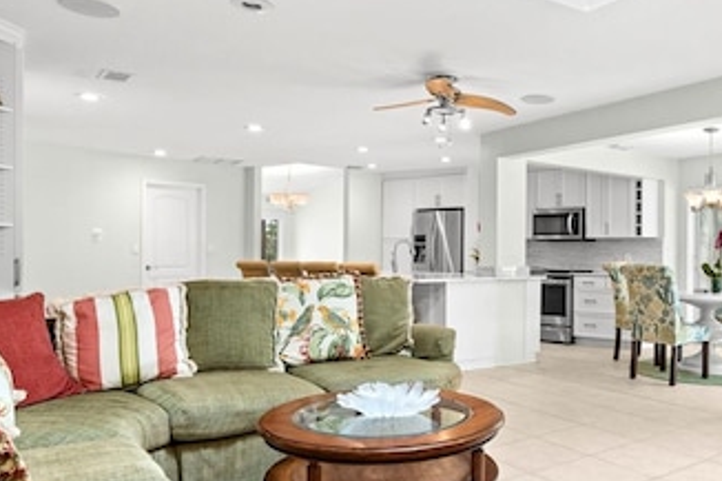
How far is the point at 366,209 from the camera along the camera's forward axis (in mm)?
10309

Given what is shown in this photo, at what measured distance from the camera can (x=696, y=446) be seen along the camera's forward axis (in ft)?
10.6

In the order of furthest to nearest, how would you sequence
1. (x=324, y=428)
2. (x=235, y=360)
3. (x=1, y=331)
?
(x=235, y=360), (x=1, y=331), (x=324, y=428)

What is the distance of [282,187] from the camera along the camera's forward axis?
11.7 m

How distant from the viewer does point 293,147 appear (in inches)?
304

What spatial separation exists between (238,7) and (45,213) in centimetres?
583

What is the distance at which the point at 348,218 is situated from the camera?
33.1 feet

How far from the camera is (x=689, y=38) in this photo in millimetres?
3318

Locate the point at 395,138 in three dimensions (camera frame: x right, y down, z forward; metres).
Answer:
(0.40, -1.06, 6.92)

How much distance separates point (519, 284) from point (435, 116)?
2.28 metres

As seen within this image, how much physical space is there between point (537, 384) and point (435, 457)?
11.1 ft

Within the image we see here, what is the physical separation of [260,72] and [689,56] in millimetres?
2782

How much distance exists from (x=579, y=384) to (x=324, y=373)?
2.65 m

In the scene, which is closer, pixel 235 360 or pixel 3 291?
pixel 235 360

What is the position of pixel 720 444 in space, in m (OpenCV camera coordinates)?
(1.98, 1.13, 3.24)

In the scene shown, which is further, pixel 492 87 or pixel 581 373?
pixel 581 373

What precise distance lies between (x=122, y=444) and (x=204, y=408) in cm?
56

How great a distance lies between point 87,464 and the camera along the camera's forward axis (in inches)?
75.9

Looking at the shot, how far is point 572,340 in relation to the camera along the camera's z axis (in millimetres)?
7491

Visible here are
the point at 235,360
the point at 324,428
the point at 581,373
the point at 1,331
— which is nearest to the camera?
the point at 324,428

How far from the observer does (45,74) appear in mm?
5056

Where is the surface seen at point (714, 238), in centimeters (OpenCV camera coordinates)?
(423, -4, 715)
